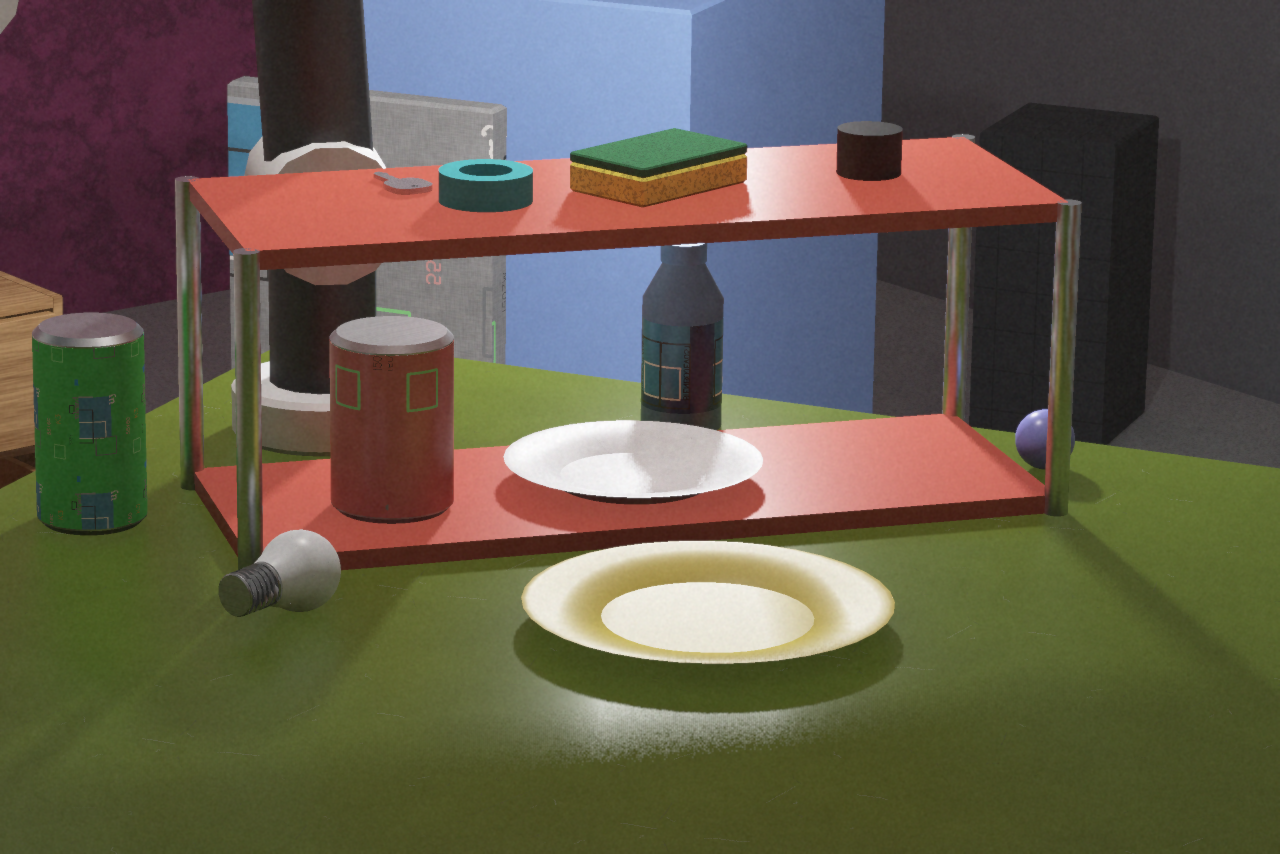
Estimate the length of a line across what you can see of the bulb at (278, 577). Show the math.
Real size ≈ 4.1 cm
Opposite edges: (276, 537), (281, 607)
Apparent size = sqrt((281 - 276)^2 + (607 - 537)^2) = 70 px
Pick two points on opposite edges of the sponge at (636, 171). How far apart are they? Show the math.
Real size ≈ 11.2 cm
Opposite edges: (570, 187), (747, 147)
Apparent size = sqrt((747 - 570)^2 + (187 - 147)^2) = 181 px
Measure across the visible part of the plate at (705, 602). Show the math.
Real size ≈ 21.0 cm
Opposite edges: (522, 602), (894, 602)
Apparent size = 894 - 522 = 372 px
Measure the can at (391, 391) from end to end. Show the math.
Real size ≈ 12.5 cm
Opposite edges: (391, 316), (391, 523)
Apparent size = 523 - 316 = 207 px
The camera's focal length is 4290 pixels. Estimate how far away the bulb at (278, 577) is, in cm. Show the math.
Distance = focal length * real size / apparent size = 4290 * 4.1 / 70 = 251.3 cm
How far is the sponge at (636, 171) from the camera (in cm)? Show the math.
Distance = focal length * real size / apparent size = 4290 * 11.2 / 181 = 265.5 cm
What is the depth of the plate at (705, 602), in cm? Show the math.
Distance = focal length * real size / apparent size = 4290 * 21.0 / 372 = 242.2 cm
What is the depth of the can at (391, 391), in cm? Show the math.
Distance = focal length * real size / apparent size = 4290 * 12.5 / 207 = 259.1 cm
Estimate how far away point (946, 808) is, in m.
2.159
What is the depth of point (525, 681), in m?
2.327
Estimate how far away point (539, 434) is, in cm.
267.8
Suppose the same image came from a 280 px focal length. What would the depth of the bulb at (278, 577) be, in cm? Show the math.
Distance = focal length * real size / apparent size = 280 * 4.1 / 70 = 16.4 cm
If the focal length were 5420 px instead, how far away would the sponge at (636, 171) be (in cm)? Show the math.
Distance = focal length * real size / apparent size = 5420 * 11.2 / 181 = 335.4 cm
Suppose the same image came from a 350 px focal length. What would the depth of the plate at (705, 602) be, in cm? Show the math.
Distance = focal length * real size / apparent size = 350 * 21.0 / 372 = 19.8 cm
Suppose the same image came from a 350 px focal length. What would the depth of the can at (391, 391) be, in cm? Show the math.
Distance = focal length * real size / apparent size = 350 * 12.5 / 207 = 21.1 cm
